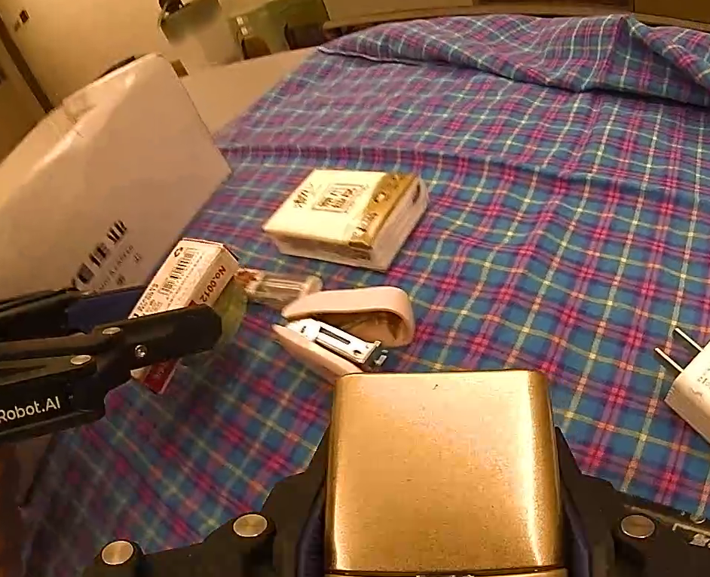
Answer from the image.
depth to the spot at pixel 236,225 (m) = 0.31
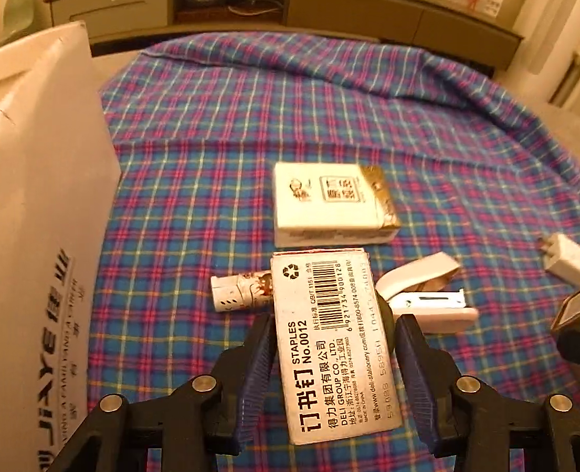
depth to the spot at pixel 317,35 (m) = 1.15
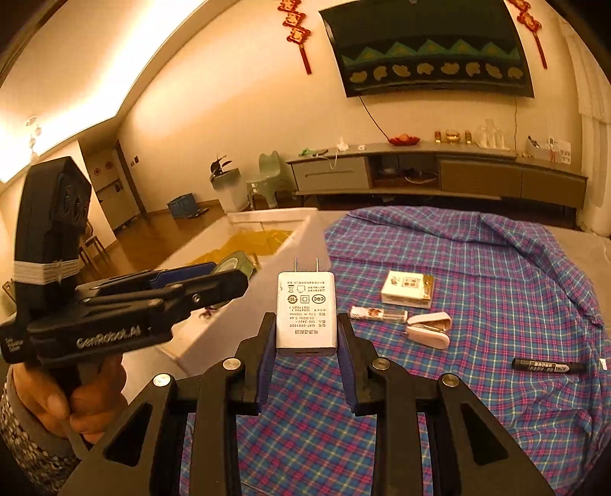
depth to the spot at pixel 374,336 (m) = 0.28
